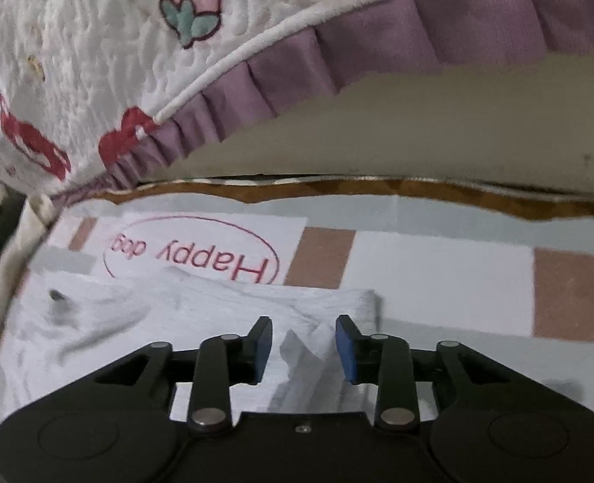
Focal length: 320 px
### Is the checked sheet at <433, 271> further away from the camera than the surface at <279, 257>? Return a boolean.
false

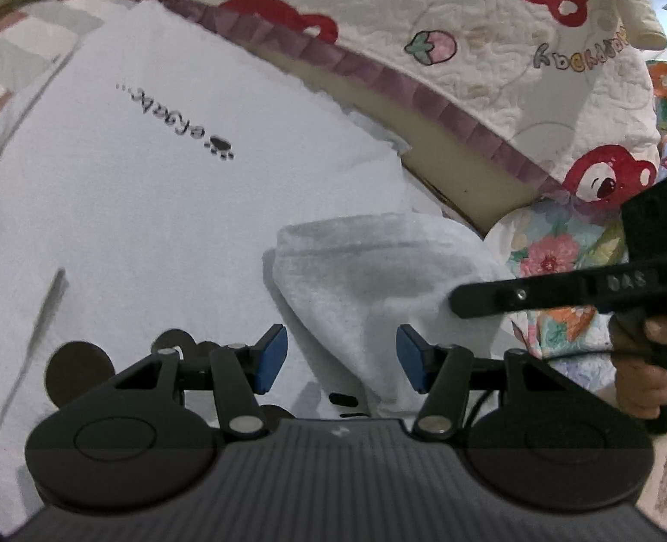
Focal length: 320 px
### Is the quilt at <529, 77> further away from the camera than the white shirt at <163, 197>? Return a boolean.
true

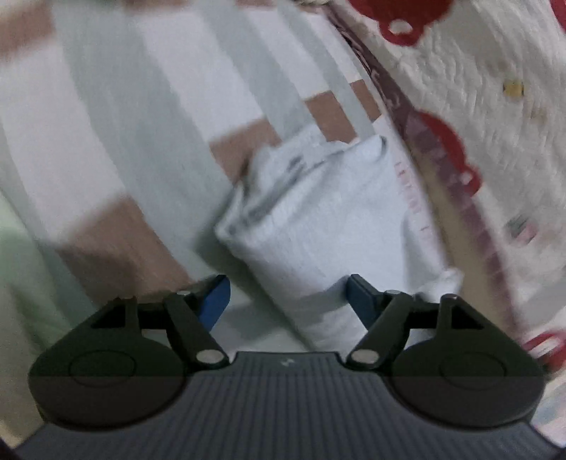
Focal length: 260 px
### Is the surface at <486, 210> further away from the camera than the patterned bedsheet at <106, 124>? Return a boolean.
true

